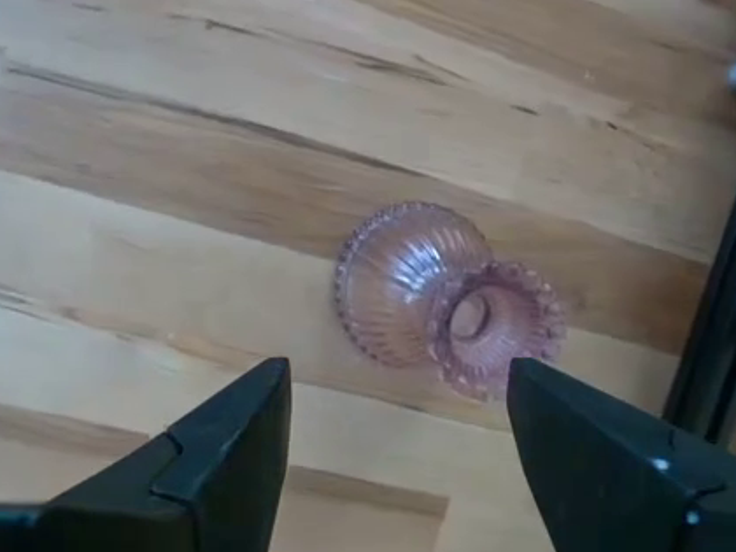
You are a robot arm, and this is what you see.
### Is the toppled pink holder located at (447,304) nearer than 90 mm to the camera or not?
No.

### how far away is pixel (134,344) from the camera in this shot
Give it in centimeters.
23 cm or so.

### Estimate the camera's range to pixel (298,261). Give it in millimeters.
Roughly 236 mm from the viewpoint.

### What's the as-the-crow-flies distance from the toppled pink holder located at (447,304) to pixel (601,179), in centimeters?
I get 13 cm.

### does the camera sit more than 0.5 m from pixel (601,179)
No.

